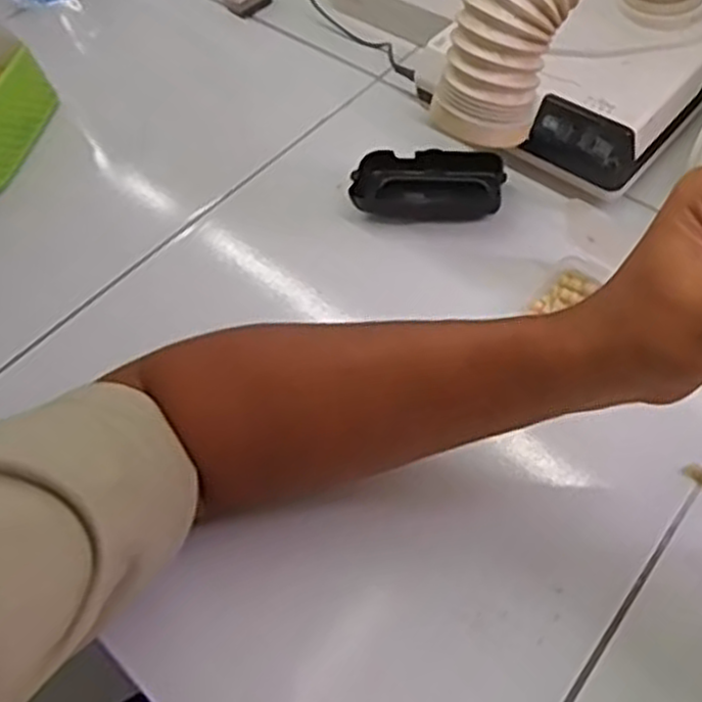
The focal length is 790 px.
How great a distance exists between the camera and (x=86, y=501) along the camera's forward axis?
36.2cm

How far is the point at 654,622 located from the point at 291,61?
0.864m

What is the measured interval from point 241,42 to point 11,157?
0.400 metres

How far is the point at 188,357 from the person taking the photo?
0.440 m

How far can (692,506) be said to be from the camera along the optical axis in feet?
1.393

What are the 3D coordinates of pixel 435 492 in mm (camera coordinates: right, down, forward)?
(48, 71, 448)

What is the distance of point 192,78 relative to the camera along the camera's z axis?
1.034 meters

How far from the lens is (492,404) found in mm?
372

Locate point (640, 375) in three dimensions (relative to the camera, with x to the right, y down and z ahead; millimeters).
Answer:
(120, 11, 322)

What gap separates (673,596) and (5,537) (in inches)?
11.54

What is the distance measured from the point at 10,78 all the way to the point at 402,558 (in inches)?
20.13

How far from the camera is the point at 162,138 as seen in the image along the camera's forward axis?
1.080 metres

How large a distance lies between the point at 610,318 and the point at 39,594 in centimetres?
23.0

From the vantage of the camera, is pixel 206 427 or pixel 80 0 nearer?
pixel 206 427

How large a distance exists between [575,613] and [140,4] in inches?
31.41

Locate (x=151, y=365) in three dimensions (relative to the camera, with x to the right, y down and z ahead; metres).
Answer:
(-0.096, 0.002, 0.447)

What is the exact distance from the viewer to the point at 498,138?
0.453m

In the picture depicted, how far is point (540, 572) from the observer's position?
1.405ft

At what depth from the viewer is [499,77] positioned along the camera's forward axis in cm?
42.2
